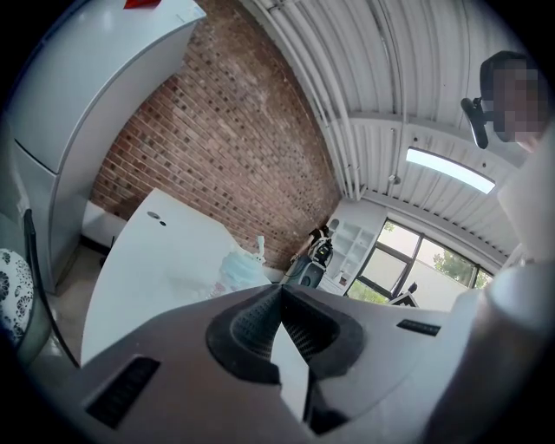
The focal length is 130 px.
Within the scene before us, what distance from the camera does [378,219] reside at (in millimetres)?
2445

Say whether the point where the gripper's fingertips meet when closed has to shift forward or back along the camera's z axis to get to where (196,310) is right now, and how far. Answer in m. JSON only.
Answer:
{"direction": "back", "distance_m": 0.051}

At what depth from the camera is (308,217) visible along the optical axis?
2380 mm

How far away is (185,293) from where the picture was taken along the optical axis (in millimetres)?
233

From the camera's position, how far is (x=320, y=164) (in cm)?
201.0

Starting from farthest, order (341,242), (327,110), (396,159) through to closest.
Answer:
(341,242) → (396,159) → (327,110)

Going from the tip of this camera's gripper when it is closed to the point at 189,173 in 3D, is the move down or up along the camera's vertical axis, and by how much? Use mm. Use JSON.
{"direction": "up", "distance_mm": 436}

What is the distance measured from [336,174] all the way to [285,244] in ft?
5.662

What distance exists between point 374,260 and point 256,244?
104.23 inches

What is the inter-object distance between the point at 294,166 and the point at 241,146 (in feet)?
2.548

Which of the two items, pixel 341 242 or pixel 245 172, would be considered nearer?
pixel 245 172

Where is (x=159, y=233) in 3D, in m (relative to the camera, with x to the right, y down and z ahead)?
(-0.401, 0.046, 0.351)

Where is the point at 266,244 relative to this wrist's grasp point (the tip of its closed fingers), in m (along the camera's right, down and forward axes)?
(-0.196, 0.301, 1.783)

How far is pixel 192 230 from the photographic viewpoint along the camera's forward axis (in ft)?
1.872

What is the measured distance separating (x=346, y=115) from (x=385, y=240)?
2712mm

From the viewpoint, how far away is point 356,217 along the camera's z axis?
2.707 meters

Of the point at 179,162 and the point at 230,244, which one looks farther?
the point at 179,162

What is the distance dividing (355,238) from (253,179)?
222.3cm

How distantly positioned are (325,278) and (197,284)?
2392 millimetres

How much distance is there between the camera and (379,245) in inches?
101.27

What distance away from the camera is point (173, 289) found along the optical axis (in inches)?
8.66

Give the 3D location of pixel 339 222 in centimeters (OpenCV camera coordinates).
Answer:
(130.2, 5.4, 270.7)

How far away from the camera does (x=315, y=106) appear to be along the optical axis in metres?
1.395

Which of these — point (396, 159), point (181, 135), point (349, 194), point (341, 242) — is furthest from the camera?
point (349, 194)

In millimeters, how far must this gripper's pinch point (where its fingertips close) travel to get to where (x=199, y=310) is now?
73

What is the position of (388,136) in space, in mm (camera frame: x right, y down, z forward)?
(1598, -1222, 1392)

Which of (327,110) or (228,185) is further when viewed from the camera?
(327,110)
